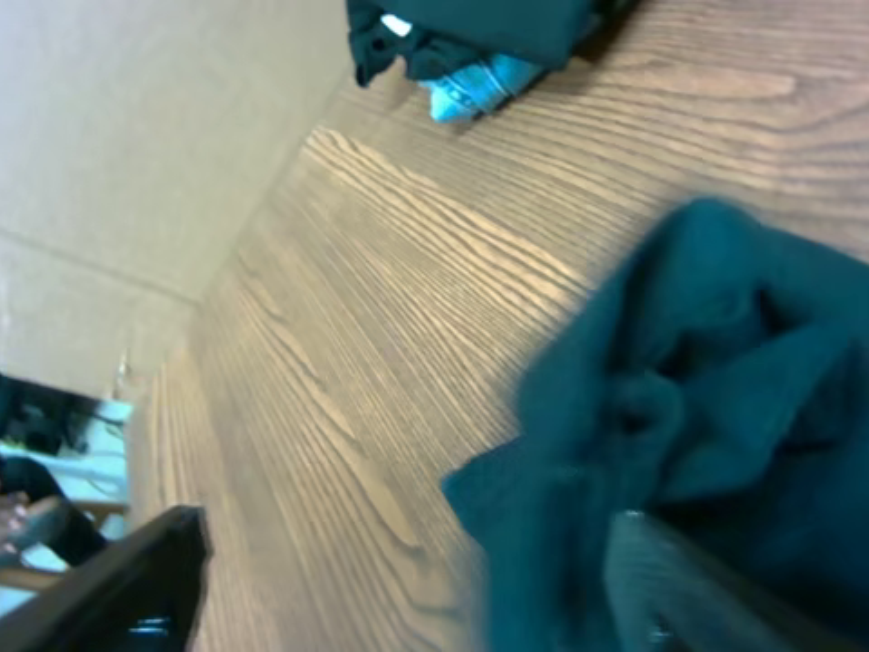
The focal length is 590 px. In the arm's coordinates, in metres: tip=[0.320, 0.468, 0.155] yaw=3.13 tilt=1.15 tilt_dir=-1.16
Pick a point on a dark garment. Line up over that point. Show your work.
Dark garment: at (752, 399)
Going straight down, the gripper lands at: (739, 619)
Offset right in the image ≈ 0.030 m
Offset up in the image ≈ 0.062 m
Image right, in the arm's axes = (cos(yaw), sin(yaw)) = (cos(3.13), sin(3.13)) = (-1.000, 0.012)
Image up, in the arm's axes = (-sin(yaw), cos(yaw)) = (-0.012, -1.000)
Move = offset right * image right + offset up * image up = 0.030 * (-1.000, 0.012) + 0.062 * (-0.012, -1.000) = (-0.031, -0.062) m
New position = tip + move = (0.320, 0.468) + (-0.031, -0.062) = (0.289, 0.406) m
Length of the move = sqrt((-0.031)^2 + (-0.062)^2) = 0.069 m
Lined up already (within 0.02 m)? 0.069 >= 0.02, so no
